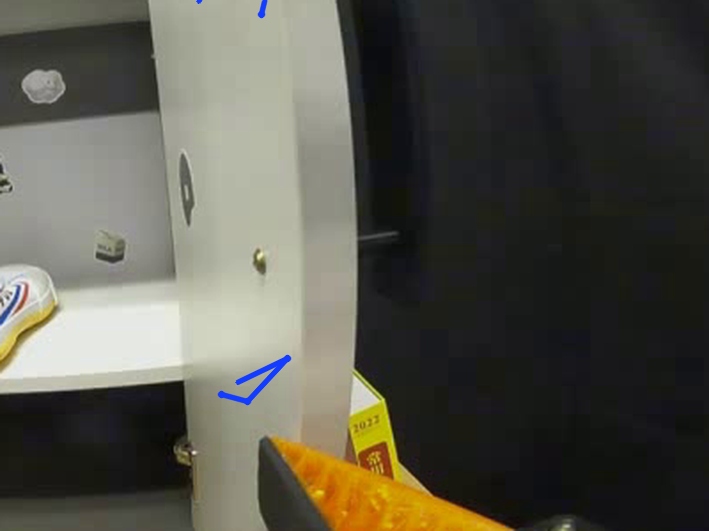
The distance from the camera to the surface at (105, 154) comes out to 23.8 inches.
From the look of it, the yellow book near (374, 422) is 18.6 inches from the camera.
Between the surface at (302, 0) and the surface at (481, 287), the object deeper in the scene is the surface at (481, 287).
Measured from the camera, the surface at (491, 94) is 38.2 inches away.
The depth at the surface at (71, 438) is 21.5 inches.
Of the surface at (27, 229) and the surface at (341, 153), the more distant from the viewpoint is the surface at (27, 229).
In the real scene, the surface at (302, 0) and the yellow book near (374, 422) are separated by 16.5 inches, point to point.
